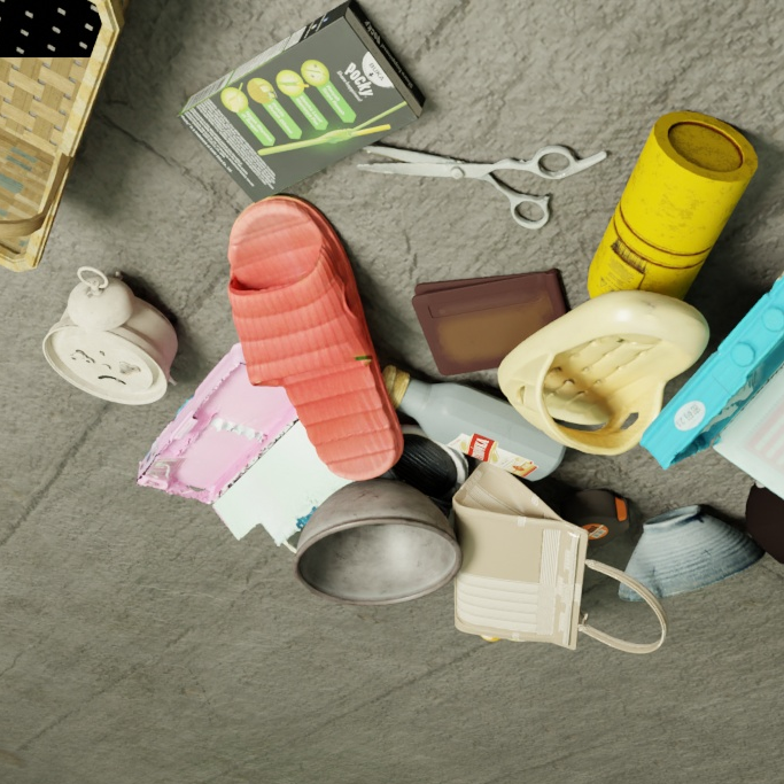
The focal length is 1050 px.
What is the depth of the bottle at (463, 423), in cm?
88.8
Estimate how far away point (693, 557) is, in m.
0.92
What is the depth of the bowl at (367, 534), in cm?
91.8
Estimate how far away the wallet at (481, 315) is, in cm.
83.0
